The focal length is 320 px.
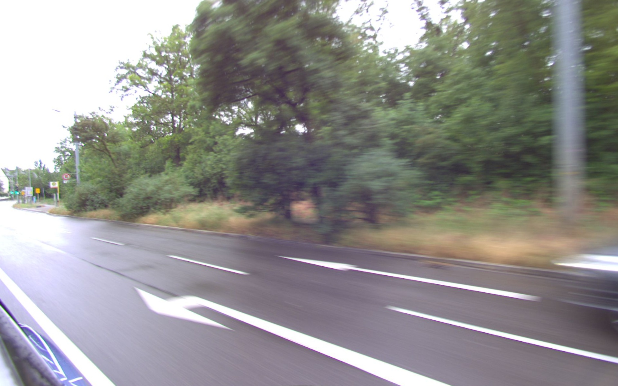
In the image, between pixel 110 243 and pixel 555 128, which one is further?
pixel 555 128

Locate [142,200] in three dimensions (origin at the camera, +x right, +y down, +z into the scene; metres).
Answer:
(-8.97, 0.49, 17.79)

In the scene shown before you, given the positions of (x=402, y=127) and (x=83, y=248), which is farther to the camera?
(x=402, y=127)

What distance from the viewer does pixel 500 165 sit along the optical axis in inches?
519

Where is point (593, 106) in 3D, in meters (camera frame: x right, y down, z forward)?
(10.49, -2.99, 11.64)

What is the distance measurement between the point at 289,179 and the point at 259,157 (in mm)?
1213

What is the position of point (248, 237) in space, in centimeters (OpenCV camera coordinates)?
(-187, 150, 1082)

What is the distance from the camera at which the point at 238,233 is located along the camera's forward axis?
11531 mm

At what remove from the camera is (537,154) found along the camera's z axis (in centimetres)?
1214

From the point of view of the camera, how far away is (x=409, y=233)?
24.9 feet

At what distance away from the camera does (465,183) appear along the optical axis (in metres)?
13.4

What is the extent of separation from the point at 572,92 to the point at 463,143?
24.0 feet

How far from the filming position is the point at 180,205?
17333mm

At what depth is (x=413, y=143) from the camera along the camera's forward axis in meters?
16.9

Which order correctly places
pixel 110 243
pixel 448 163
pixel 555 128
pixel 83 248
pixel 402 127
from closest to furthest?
1. pixel 83 248
2. pixel 110 243
3. pixel 555 128
4. pixel 448 163
5. pixel 402 127

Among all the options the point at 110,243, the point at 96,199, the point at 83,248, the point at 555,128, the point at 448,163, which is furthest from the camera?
the point at 96,199

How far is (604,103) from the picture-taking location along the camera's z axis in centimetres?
1143

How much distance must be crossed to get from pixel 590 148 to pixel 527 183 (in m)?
2.41

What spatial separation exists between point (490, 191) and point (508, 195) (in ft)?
2.08

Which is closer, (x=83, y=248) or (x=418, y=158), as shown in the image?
(x=83, y=248)

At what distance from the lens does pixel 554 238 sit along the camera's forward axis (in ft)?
22.4

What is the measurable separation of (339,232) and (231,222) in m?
4.62

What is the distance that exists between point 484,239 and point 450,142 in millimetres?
7308
